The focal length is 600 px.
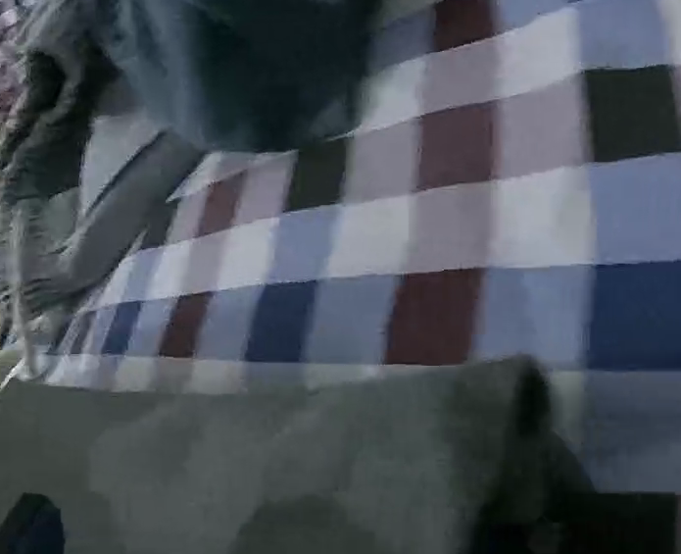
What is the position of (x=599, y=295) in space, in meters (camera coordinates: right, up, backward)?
(0.053, -0.003, -0.116)

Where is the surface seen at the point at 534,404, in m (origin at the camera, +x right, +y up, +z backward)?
(0.035, -0.021, -0.101)

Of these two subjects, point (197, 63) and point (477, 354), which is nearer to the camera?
point (477, 354)

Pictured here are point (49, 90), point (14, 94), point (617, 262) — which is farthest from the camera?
point (14, 94)

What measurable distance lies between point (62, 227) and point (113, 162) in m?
0.051

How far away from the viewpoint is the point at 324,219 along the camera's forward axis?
0.177m

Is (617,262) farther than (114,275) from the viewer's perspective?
No

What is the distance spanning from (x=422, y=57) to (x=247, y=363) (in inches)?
4.20

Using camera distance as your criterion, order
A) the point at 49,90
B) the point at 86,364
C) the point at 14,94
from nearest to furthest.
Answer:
the point at 86,364 < the point at 49,90 < the point at 14,94

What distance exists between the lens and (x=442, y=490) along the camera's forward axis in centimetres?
9.4

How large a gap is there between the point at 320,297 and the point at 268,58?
78 mm

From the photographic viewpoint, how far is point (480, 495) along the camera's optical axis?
0.090 metres

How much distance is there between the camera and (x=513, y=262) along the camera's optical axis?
0.132m

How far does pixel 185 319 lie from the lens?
0.667ft

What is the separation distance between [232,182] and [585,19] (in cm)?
13.7

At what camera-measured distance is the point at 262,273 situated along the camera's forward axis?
186 mm

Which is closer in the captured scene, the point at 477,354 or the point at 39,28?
the point at 477,354

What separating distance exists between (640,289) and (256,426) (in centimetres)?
8.6

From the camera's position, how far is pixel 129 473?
0.477 ft

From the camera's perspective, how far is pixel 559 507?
10.3cm

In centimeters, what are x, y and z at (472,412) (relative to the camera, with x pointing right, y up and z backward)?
(2.3, -2.2, -9.9)

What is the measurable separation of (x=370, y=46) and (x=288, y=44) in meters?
0.031

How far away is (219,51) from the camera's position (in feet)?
0.587
